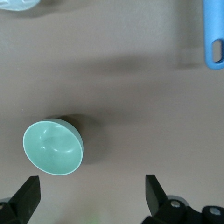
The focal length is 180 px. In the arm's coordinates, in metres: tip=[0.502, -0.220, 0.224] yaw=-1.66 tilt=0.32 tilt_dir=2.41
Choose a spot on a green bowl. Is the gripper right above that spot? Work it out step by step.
Green bowl: pixel (53, 147)
Where the gripper would land: (119, 102)
Gap right in the image ≈ -0.156 m
Gap up in the image ≈ -0.118 m
Image right, in the arm's axes = (cos(yaw), sin(yaw)) = (cos(-1.66), sin(-1.66)) = (-0.089, -0.996)
Image up, in the arm's axes = (-sin(yaw), cos(yaw)) = (0.996, -0.089)
Move = gap right × image right + gap up × image up = -0.156 × (-0.089, -0.996) + (-0.118) × (0.996, -0.089) = (-0.104, 0.166) m
New position = tip + move = (0.502, -0.220) + (-0.104, 0.166) = (0.398, -0.054) m
Length of the move = √((-0.104)² + 0.166²) = 0.196 m
Lined up (within 0.02 m)? 0.196 ≥ 0.02, so no
